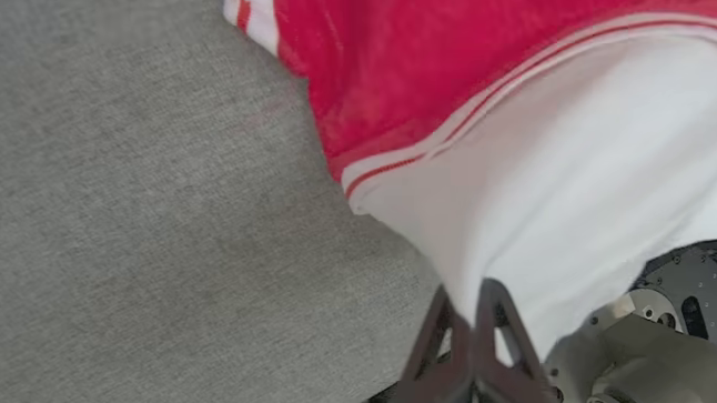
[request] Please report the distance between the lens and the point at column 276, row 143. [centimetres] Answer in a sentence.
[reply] Relative to the camera, the point at column 276, row 143 sits at a depth of 21.0cm.
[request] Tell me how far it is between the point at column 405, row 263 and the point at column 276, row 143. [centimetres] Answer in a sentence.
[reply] distance from the point at column 405, row 263 to the point at column 276, row 143 is roughly 6.8cm
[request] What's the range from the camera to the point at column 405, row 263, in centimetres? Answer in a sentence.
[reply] The point at column 405, row 263 is at a depth of 22.6cm.
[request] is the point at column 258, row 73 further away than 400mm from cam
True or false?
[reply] False.
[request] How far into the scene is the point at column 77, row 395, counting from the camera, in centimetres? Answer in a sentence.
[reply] The point at column 77, row 395 appears at a camera distance of 20.8cm.
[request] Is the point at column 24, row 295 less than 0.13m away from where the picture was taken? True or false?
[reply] False.
